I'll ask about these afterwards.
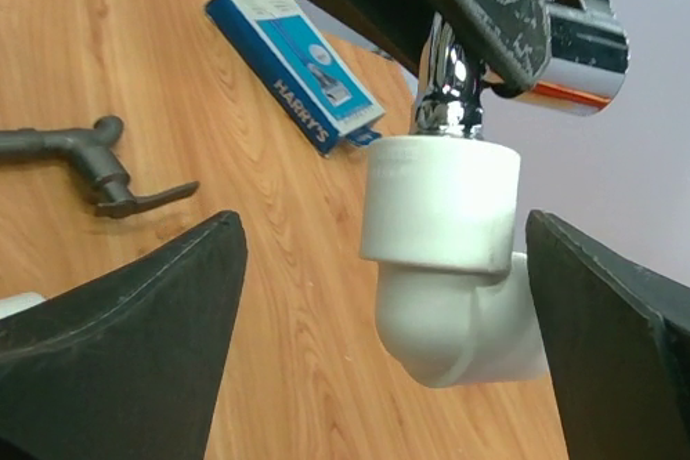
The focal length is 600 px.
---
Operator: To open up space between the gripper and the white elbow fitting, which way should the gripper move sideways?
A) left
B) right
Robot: A
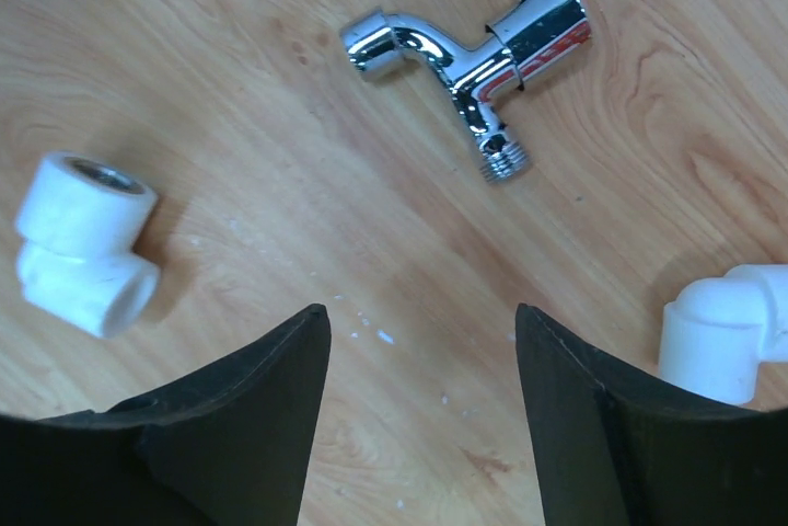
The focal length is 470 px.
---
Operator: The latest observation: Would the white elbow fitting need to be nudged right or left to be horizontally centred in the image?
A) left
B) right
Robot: A
